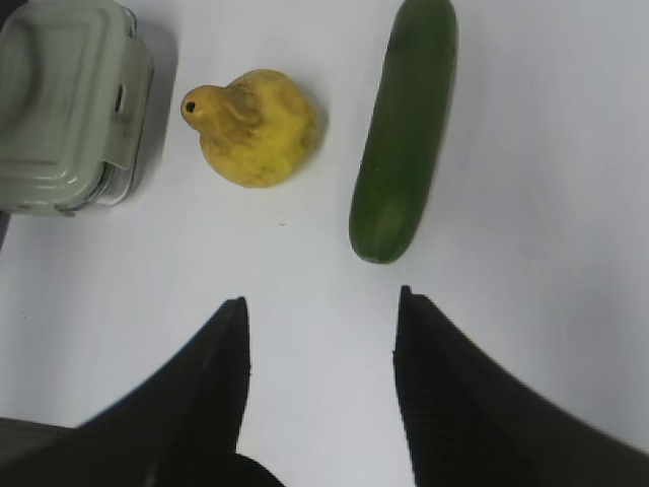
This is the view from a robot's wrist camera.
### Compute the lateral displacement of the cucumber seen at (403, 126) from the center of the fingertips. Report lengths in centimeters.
5.0 cm to the right, roughly.

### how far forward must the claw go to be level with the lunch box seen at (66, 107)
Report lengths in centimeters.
Roughly 22.2 cm ahead of the tips.

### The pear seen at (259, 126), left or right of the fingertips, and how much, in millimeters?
Maybe 32 mm to the left.

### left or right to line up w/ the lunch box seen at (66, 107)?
From what I can see, left.

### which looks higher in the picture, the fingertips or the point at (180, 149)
The point at (180, 149) is higher in the picture.

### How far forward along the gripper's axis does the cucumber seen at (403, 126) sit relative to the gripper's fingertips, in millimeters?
The cucumber seen at (403, 126) is 183 mm ahead.

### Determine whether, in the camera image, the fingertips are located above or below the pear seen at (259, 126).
The fingertips appear below the pear seen at (259, 126) in the camera image.

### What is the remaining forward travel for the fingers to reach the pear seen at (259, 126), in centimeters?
About 18.0 cm.

